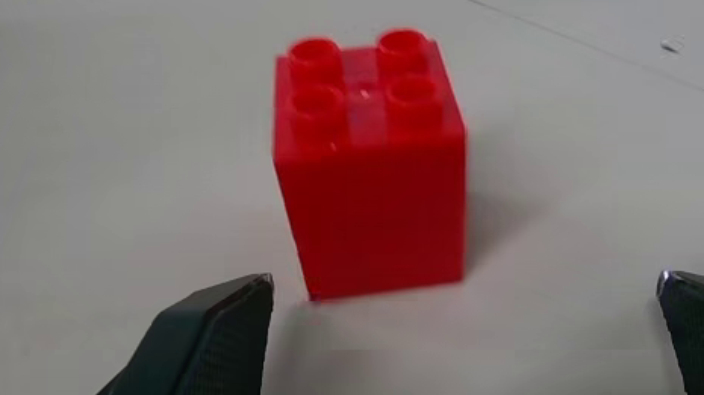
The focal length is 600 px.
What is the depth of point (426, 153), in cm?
9.2
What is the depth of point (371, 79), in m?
0.10
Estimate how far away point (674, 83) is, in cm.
15.8
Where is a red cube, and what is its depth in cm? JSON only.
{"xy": [370, 165], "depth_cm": 9.2}
